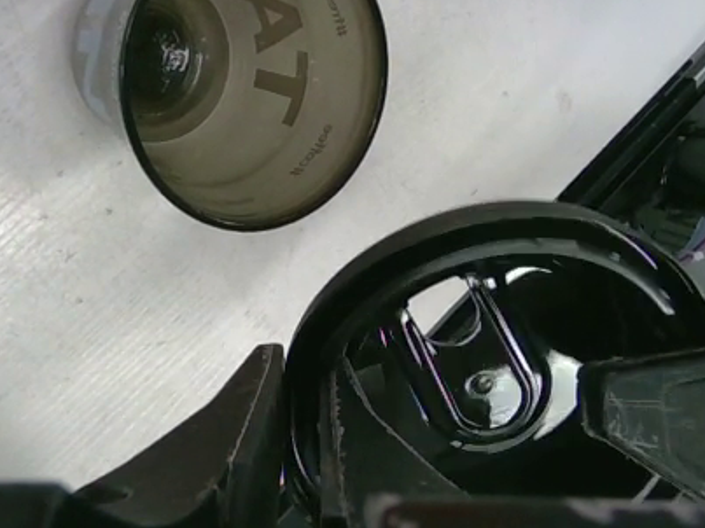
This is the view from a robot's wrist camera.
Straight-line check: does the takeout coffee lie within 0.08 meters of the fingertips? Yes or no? No
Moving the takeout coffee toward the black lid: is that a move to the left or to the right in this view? right
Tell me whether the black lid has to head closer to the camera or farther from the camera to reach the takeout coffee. farther
